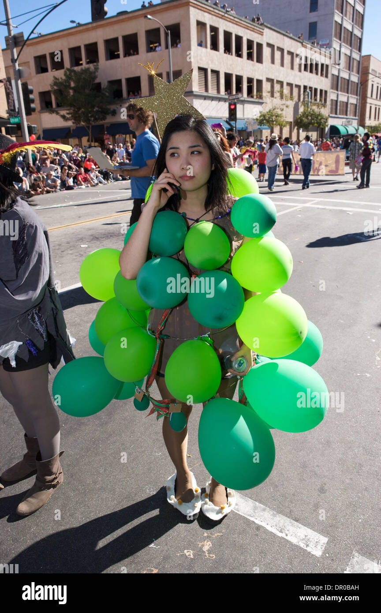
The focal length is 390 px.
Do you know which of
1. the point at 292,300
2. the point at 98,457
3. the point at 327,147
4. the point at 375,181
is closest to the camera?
the point at 292,300

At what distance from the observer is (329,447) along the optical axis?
258cm

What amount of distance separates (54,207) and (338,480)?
12.4 meters

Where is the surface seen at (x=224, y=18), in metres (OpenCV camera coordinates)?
(3.04, -25.64, 34.75)

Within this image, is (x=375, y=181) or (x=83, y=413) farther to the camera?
(x=375, y=181)

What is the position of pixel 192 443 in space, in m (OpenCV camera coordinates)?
(0.02, 0.94, 2.68)

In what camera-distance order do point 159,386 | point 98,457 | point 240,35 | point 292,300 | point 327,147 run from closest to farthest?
point 292,300 → point 159,386 → point 98,457 → point 327,147 → point 240,35

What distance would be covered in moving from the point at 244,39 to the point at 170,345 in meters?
44.7

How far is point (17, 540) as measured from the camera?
1.98m

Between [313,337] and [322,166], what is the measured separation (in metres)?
19.2

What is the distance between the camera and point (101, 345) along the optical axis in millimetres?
2201

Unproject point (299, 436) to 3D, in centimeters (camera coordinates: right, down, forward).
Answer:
(76, 91, 272)

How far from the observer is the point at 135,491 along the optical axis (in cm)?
226

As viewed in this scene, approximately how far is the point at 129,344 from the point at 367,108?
79141 mm

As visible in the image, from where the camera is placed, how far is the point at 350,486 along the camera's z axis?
2.25 meters

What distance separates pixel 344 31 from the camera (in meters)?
55.3

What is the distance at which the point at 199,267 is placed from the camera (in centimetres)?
166

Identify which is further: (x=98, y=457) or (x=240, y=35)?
(x=240, y=35)

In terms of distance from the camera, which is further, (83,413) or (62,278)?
(62,278)

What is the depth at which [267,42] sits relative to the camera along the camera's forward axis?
4134cm

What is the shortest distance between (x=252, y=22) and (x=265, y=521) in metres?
46.3

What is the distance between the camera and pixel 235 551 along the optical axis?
1.89 metres

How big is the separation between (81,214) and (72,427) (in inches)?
364
